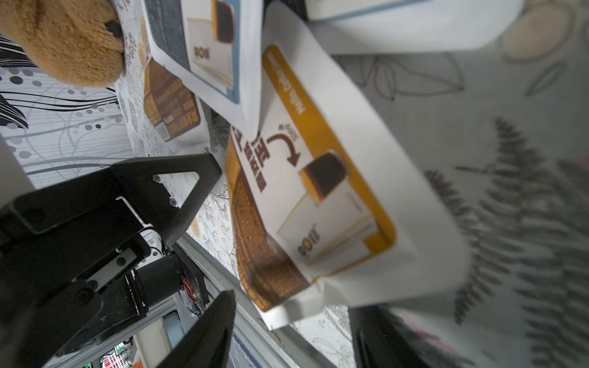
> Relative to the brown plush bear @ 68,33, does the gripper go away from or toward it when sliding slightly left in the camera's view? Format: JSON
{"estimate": "toward"}
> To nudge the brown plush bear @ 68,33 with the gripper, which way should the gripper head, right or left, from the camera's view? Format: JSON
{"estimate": "left"}
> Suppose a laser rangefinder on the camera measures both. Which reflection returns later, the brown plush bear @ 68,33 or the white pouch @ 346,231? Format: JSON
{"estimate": "the brown plush bear"}
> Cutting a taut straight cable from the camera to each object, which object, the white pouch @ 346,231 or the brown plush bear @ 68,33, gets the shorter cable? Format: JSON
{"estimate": "the white pouch"}
